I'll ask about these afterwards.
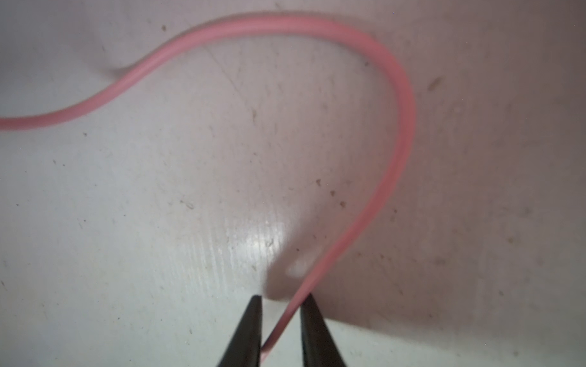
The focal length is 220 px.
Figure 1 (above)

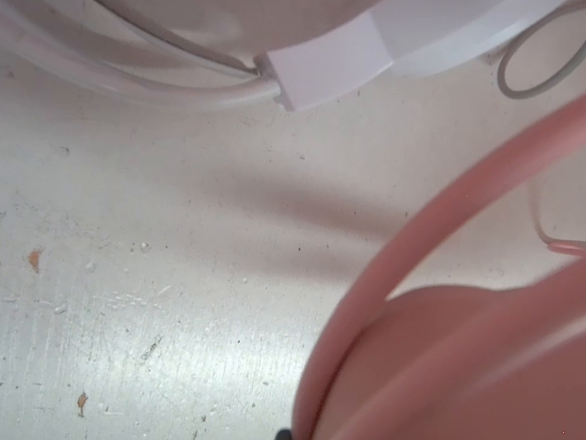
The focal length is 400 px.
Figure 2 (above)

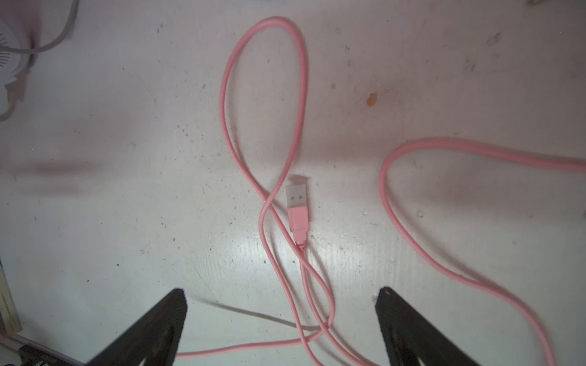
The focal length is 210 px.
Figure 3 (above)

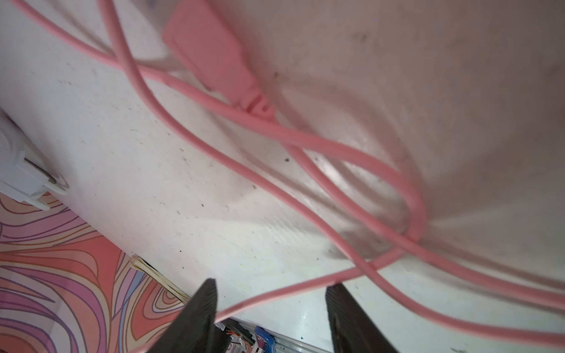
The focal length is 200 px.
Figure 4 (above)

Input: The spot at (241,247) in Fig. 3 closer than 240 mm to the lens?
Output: yes
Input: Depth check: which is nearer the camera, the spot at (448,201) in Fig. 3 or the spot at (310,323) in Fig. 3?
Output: spot at (448,201) in Fig. 3
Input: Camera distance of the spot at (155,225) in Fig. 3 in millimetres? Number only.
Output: 222
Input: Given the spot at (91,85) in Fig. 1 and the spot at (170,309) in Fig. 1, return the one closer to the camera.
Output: spot at (91,85) in Fig. 1
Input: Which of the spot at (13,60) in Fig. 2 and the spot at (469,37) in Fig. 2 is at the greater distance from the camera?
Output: spot at (13,60) in Fig. 2
